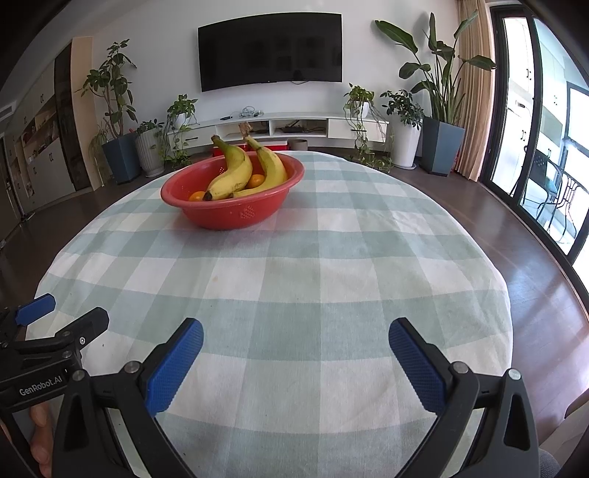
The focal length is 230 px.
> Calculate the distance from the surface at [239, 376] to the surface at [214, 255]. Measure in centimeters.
About 13.7cm.
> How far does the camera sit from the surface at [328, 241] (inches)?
That's 9.7in.
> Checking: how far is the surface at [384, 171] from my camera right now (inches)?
That's 66.7in.
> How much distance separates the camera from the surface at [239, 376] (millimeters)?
That's 136mm.
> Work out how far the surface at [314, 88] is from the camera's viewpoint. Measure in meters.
1.693m from the camera.
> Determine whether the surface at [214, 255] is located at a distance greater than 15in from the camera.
no
